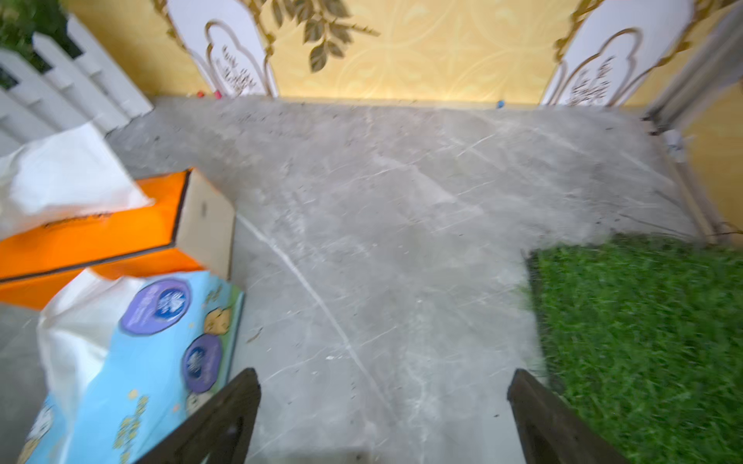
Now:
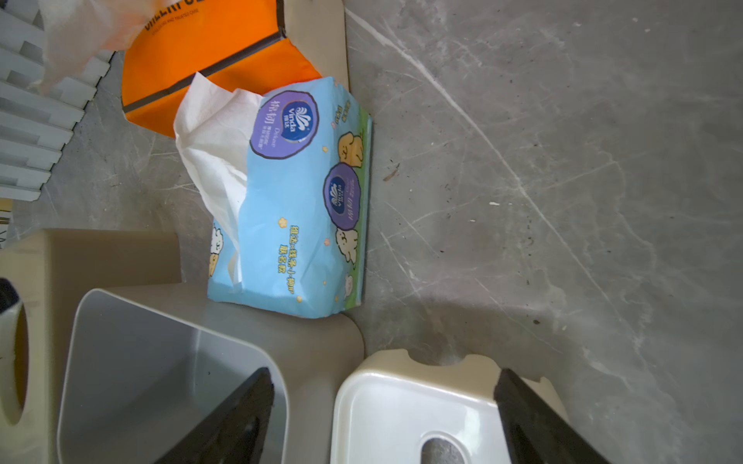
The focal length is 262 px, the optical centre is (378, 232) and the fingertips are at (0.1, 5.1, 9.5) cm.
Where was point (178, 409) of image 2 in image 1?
out of view
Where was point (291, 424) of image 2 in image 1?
out of view
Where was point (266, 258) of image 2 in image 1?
[104, 433]
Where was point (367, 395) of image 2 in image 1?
out of view
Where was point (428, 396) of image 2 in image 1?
out of view
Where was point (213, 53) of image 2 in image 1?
[105, 251]
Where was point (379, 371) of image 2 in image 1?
out of view
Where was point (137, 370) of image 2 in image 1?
out of view
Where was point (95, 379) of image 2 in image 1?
out of view
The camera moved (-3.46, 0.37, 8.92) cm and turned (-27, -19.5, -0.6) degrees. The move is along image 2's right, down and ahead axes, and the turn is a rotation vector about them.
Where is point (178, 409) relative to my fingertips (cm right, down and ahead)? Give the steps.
Same point in image 1: out of view, so can't triangulate
Depth ≈ 24.7 cm
Right of the camera ≈ -19.0 cm
Down from the camera ≈ 15.7 cm
From the fingertips = (right, down, depth) - fingertips = (-19.0, 15.7, 24.7) - (0.1, 5.1, 9.5) = (-19.1, 10.6, 15.2) cm
Is that point where the fingertips would close? no
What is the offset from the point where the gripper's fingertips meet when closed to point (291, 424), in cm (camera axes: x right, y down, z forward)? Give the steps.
Same point in image 1: out of view, so can't triangulate
Depth ≈ 12.4 cm
Right of the camera ≈ -4.2 cm
Down from the camera ≈ 8.5 cm
From the fingertips = (right, down, depth) - fingertips = (-4.2, 8.5, 12.4) - (0.1, 5.1, 9.5) = (-4.3, 3.4, 2.9) cm
Is that point where the fingertips would close? no
